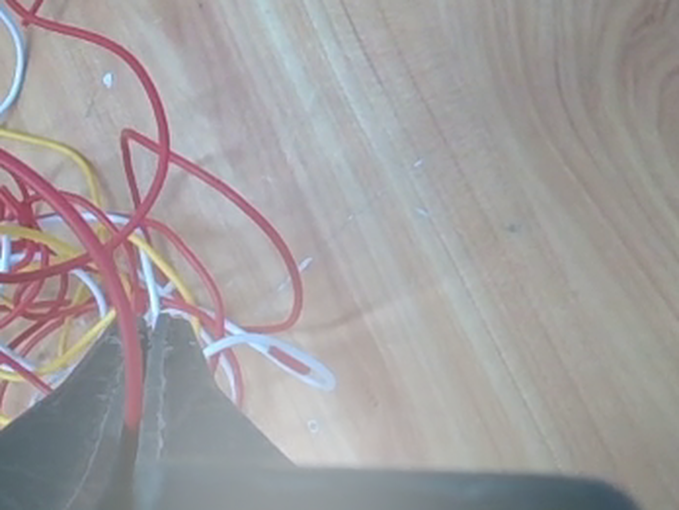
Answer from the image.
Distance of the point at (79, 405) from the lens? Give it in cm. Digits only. 9.7
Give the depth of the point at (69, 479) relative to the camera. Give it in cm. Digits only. 7.5
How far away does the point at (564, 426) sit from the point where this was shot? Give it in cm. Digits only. 19.2
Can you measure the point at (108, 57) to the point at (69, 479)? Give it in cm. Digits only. 16.3
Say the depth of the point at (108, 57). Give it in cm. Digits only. 21.6
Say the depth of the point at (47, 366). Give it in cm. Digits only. 21.8
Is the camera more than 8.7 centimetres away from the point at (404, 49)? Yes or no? Yes.
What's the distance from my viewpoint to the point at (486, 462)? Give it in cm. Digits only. 19.6
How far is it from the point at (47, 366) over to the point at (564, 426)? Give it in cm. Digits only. 12.9
